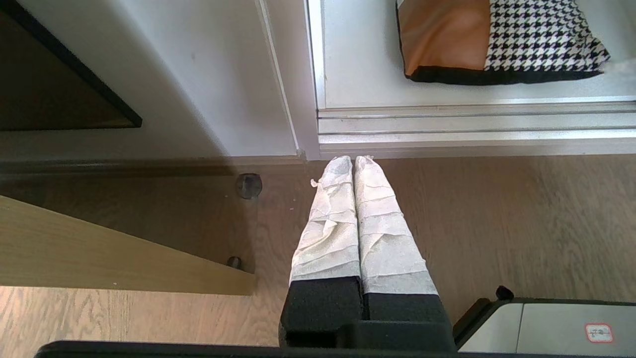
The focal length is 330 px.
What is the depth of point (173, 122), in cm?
58.2
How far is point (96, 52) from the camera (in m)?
0.42
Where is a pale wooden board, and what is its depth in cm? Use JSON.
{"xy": [99, 258], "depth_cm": 23.6}
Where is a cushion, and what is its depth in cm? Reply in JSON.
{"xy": [496, 39], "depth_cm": 66.5}
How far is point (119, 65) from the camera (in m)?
0.44
